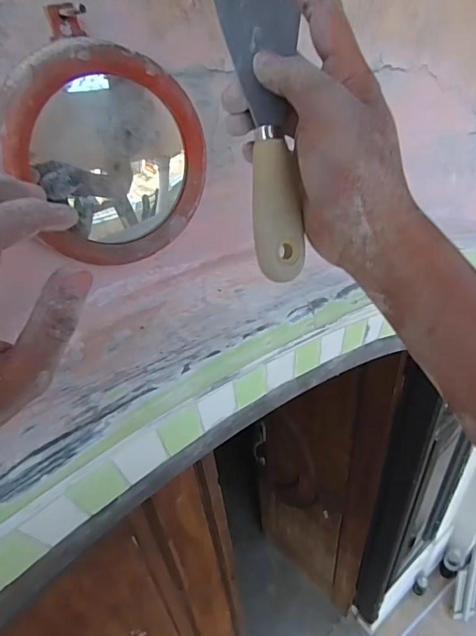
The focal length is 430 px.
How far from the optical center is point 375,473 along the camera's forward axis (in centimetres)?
152.5

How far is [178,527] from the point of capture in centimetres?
76.2

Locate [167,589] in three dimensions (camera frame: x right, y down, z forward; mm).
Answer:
(-134, 535, 852)

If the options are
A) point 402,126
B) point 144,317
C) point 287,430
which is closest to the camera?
point 144,317

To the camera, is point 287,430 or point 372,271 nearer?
point 372,271

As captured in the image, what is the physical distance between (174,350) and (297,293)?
125mm

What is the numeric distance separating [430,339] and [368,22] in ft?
1.131

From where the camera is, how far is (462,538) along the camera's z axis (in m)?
2.324

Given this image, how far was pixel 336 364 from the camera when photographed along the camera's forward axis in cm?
66.7

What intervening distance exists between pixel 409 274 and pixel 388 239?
0.071 ft

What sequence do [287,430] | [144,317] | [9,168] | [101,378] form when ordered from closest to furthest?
[9,168] → [101,378] → [144,317] → [287,430]

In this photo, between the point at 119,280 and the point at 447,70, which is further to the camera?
the point at 447,70

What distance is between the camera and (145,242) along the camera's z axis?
0.354 m

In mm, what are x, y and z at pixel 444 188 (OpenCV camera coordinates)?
(315, -195, 630)

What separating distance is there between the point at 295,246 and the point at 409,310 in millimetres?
79

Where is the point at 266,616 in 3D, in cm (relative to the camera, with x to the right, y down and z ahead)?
(17.7, 173.1, 244.3)

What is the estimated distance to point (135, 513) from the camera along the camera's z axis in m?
0.690

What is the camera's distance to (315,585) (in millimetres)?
2390

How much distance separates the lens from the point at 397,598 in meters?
2.270

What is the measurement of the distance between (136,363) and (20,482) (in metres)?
0.103

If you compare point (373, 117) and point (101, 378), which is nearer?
point (373, 117)

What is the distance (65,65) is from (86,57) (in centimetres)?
1.3

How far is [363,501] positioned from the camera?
65.40 inches
